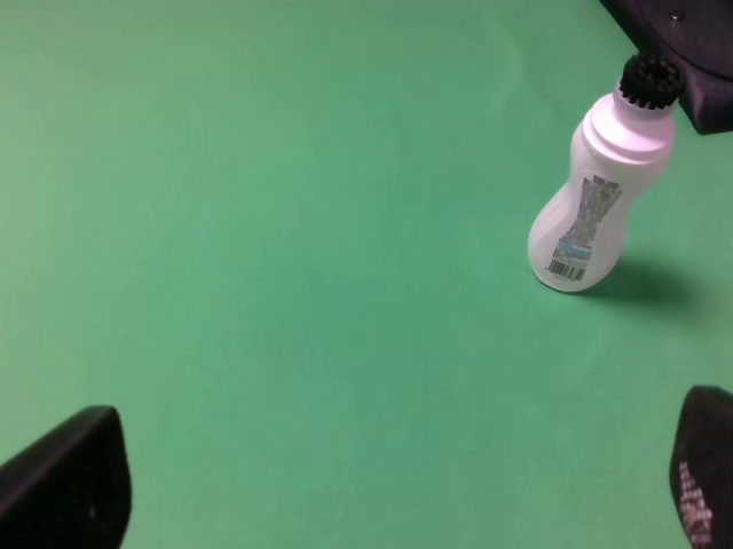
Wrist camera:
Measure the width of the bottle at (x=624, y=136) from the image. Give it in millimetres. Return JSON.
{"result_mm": 35}
